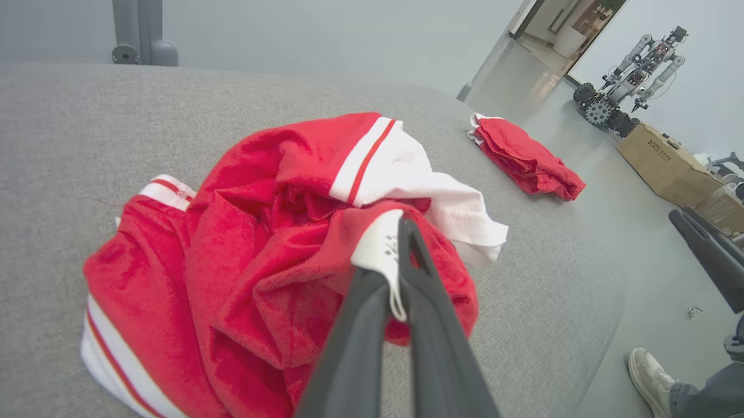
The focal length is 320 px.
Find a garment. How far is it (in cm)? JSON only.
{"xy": [522, 157], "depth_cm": 42.2}
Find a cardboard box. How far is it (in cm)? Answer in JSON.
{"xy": [668, 168], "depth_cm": 200.0}
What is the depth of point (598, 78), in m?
3.116
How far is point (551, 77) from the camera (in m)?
3.296
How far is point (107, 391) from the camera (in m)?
0.128
